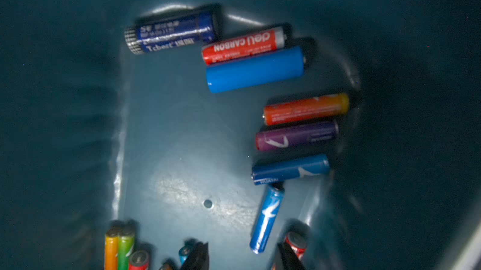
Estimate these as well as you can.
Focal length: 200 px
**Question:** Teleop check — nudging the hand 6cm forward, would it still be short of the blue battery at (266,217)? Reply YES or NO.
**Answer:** NO

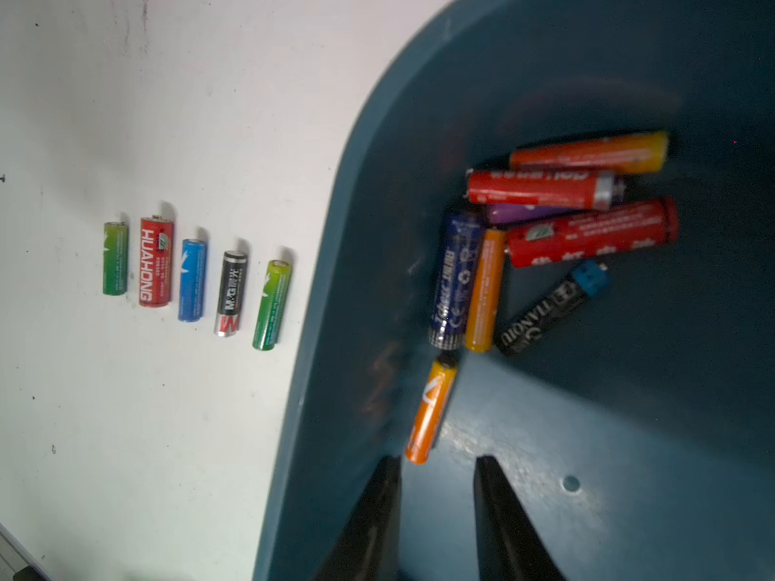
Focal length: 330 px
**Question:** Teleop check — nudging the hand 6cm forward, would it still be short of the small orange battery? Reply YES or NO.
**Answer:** NO

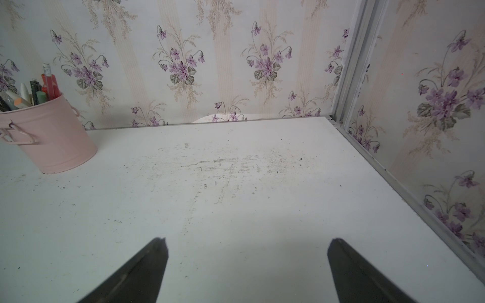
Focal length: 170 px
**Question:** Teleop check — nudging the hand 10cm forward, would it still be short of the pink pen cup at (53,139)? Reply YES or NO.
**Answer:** YES

